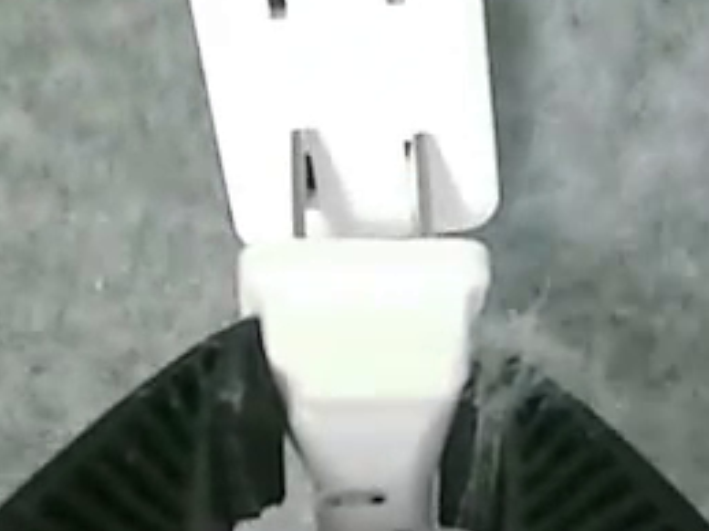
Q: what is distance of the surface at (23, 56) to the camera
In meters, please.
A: The depth is 0.148m.
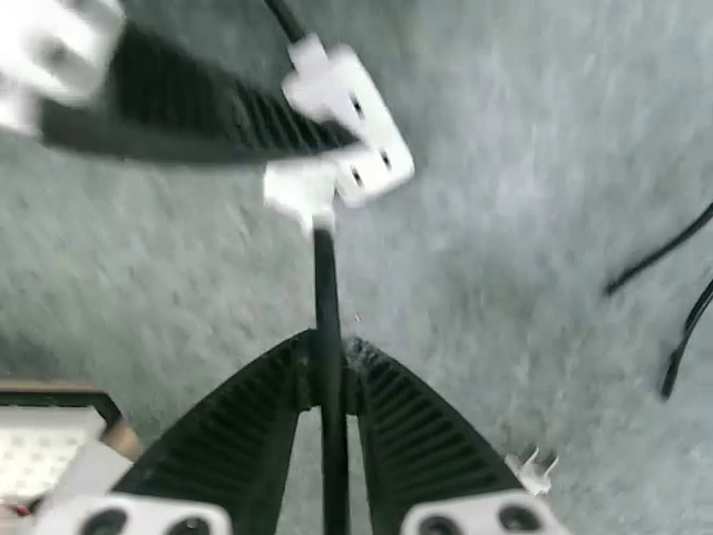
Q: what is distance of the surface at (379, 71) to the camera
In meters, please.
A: The depth is 0.191m.
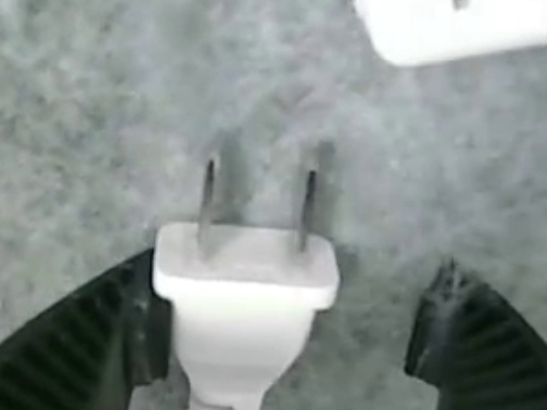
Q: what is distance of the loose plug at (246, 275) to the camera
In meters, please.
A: The depth is 0.108m.
